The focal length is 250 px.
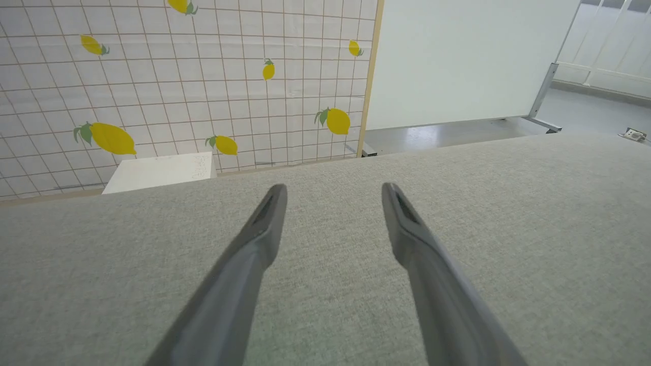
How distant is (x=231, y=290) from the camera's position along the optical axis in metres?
0.064

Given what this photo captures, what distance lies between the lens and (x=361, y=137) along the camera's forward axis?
2.762 feet

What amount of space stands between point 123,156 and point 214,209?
62.7 cm

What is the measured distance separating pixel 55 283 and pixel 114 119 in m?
0.606

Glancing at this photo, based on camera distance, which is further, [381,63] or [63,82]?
[381,63]

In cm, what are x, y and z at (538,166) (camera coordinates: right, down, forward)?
(23.8, -0.7, 26.8)

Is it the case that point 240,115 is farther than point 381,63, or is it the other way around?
point 381,63

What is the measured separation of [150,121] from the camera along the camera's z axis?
1.986 ft

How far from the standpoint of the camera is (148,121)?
1.981 feet

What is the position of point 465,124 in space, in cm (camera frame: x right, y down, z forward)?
(77.2, -26.9, 134.4)

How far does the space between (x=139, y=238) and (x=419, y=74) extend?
1071 mm

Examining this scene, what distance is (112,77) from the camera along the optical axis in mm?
531

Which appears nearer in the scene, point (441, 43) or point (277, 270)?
point (277, 270)

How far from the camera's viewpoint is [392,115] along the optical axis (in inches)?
41.47

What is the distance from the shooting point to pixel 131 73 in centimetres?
54.1

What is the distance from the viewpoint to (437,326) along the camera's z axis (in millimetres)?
60

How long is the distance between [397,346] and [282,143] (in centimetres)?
69.1
